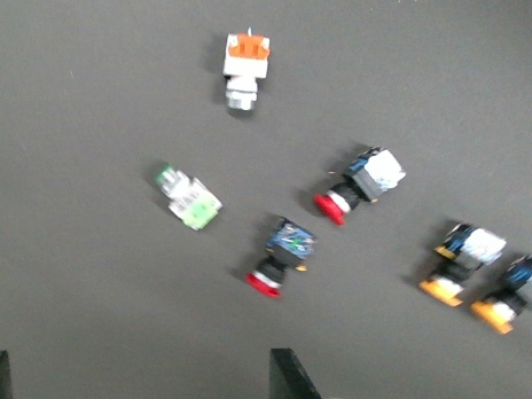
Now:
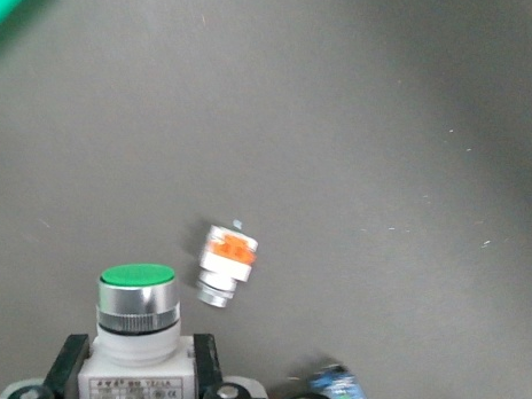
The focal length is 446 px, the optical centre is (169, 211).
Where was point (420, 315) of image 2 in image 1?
[442, 83]
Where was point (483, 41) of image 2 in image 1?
out of view
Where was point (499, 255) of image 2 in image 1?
[514, 0]
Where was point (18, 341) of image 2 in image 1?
[72, 192]
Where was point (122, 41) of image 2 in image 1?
out of view
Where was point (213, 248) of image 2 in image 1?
[231, 51]
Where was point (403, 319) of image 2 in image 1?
[426, 90]
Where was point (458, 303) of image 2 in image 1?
[478, 61]
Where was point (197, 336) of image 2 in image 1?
on the gripper
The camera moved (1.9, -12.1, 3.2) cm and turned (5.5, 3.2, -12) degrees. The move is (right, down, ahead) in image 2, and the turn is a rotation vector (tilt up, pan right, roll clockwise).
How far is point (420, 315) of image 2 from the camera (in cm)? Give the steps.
In image 1: (442, 83)
Lens distortion: small
Corrected for the turn = (442, 83) rotated by (-5.5, -3.2, 12) degrees = (420, 185)
Shift in y = 185 − 315 = -130 px
Pixels from centre = 185 − 211 = -26 px
Depth = (focal length × move down − pixels from centre × move ahead) ÷ shift = (446 × (-12.1) − (-26) × 3.2) ÷ (-130) = (-5396.6 − (-83.2)) ÷ (-130) = -5313.4 ÷ (-130) = 40.9 cm
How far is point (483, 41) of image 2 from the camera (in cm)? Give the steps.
In image 1: out of view, so can't triangulate
Estimated depth ≈ 36.2 cm
